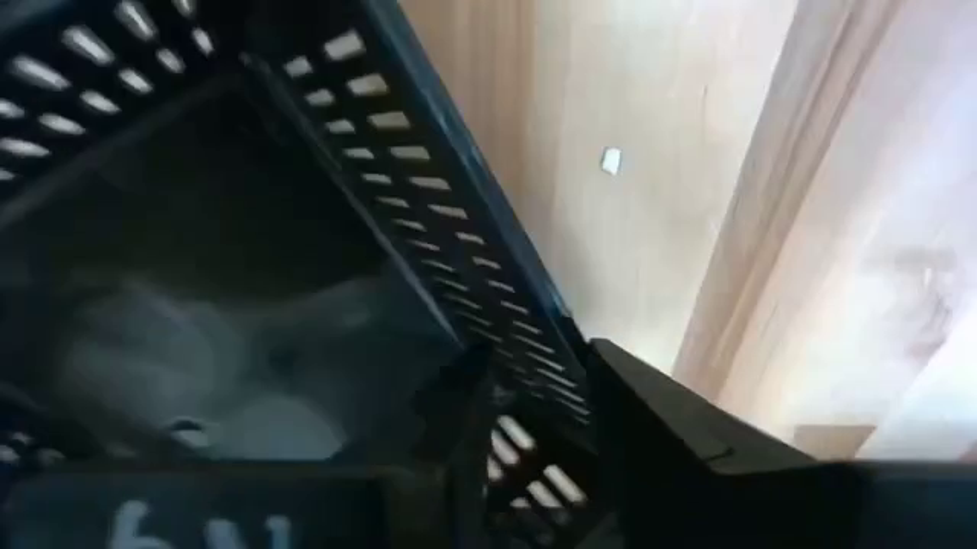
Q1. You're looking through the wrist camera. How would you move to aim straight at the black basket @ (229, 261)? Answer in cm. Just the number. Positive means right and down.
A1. (-8.0, -1.4)

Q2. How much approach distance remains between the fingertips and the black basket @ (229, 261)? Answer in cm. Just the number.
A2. 2.7

